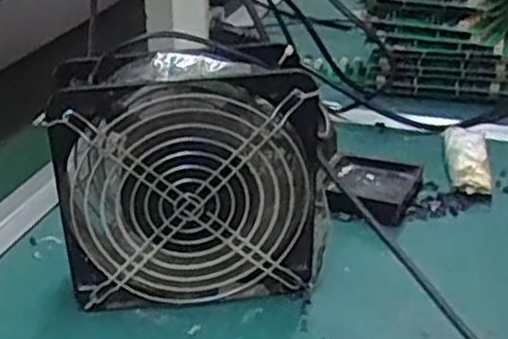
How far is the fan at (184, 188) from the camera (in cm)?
45.2
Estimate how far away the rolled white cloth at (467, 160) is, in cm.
58.5
